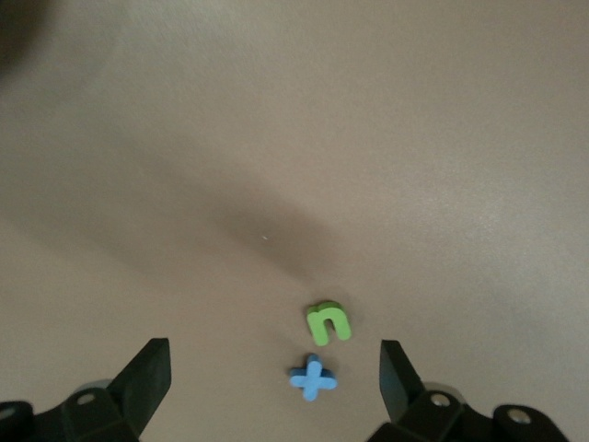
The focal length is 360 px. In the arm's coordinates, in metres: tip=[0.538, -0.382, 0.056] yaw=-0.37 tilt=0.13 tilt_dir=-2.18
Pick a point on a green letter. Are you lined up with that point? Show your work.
Green letter: pixel (329, 310)
Where the gripper would land: (283, 303)
Gap right in the picture ≈ 0.028 m
Gap up in the picture ≈ -0.001 m
Picture right, in the arm's axes = (cos(yaw), sin(yaw)) = (cos(-0.37), sin(-0.37)) = (0.932, -0.362)
Picture up, in the arm's axes = (-sin(yaw), cos(yaw)) = (0.362, 0.932)
Move = gap right × picture right + gap up × picture up = 0.028 × (0.932, -0.362) + (-0.001) × (0.362, 0.932) = (0.026, -0.011) m
Goal = tip + move = (0.538, -0.382) + (0.026, -0.011) = (0.564, -0.393) m
Length of the move = √(0.026² + (-0.011)²) = 0.028 m
Lined up (within 0.02 m)? 0.028 ≥ 0.02, so no
